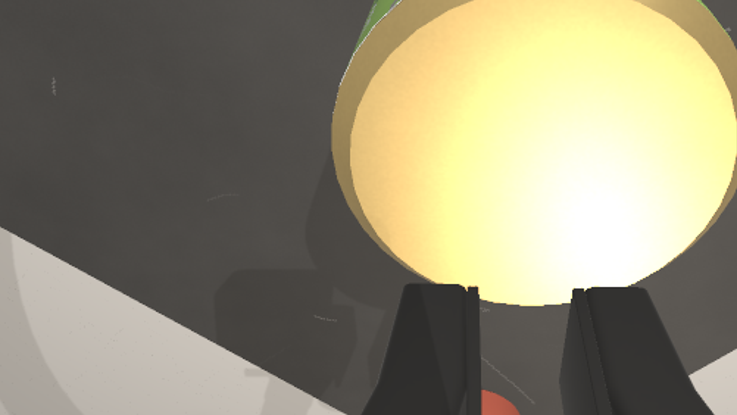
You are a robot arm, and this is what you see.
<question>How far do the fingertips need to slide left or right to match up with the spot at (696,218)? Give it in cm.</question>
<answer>Right by 3.3 centimeters.</answer>
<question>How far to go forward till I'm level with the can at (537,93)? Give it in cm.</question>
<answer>2.2 centimeters.</answer>
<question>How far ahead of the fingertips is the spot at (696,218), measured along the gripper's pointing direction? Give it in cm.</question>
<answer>2.1 centimeters.</answer>
